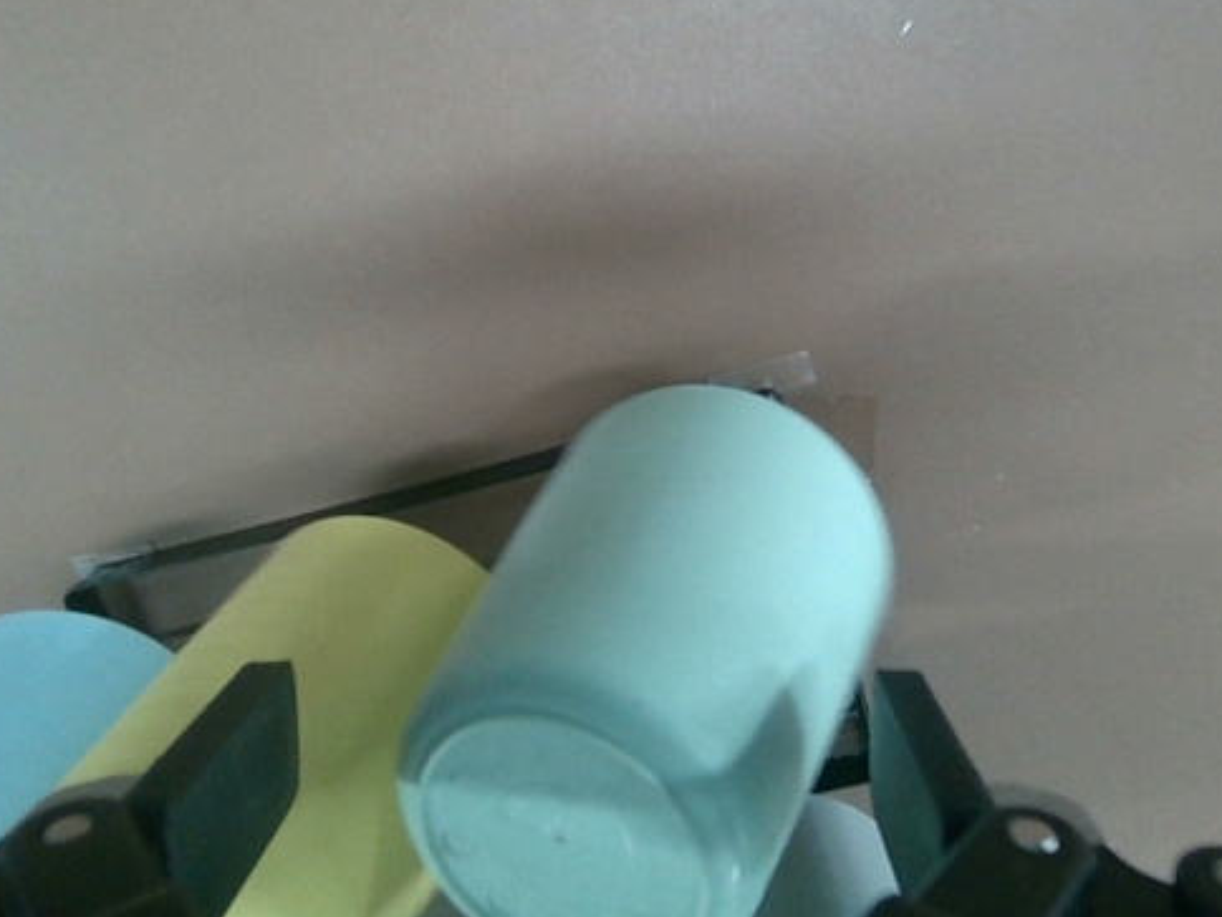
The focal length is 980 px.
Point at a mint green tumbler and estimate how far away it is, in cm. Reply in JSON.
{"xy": [655, 660], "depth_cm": 14.0}
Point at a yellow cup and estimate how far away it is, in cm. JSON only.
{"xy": [321, 660], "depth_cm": 17.2}
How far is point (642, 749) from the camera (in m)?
0.133
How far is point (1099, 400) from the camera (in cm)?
28.6
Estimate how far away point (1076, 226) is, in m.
0.273
